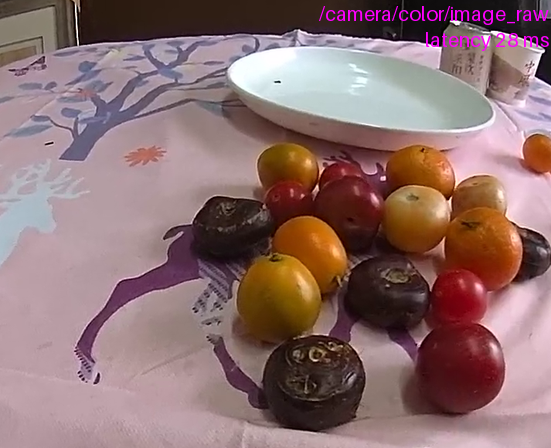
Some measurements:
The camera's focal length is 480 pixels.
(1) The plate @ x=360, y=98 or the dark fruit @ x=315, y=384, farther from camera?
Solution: The plate
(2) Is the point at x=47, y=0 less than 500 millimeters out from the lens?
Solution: No
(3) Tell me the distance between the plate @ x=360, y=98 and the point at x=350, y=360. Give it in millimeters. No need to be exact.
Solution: 367 millimeters
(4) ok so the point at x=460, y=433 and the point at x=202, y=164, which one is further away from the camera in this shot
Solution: The point at x=202, y=164
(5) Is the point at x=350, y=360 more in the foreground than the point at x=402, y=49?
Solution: Yes
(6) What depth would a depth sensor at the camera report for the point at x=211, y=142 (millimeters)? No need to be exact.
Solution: 380 millimeters
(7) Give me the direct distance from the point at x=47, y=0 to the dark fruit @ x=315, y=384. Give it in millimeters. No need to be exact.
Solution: 1299 millimeters
